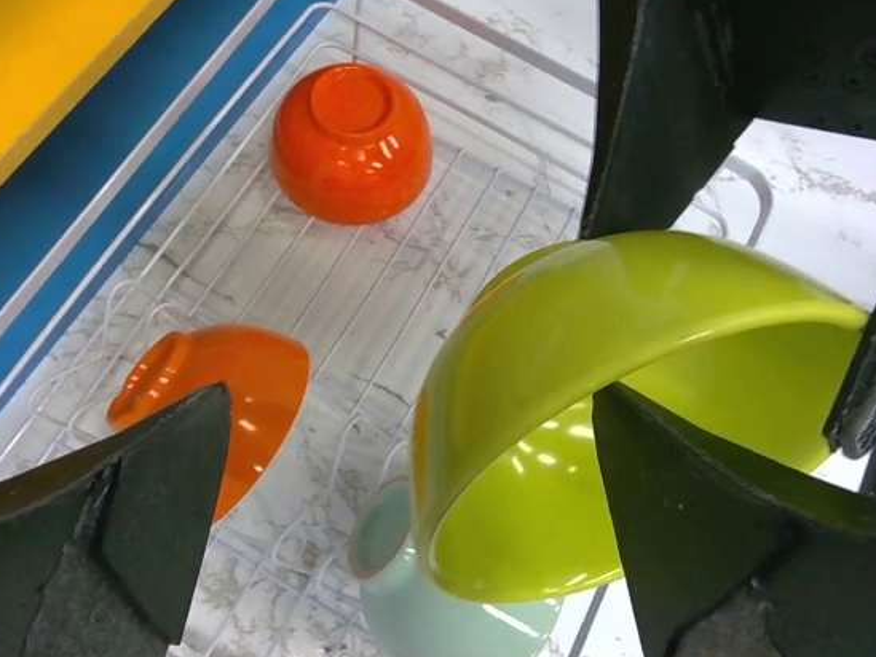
Hey, quick question: would the orange bowl at pixel (x=353, y=141) be narrow enough for the gripper if the fingers open to 0.05 meters? Answer: No
If the mint bowl at pixel (x=441, y=635) were slid to the orange bowl at pixel (x=353, y=141), which way would it move in the image, down or up? Answer: up
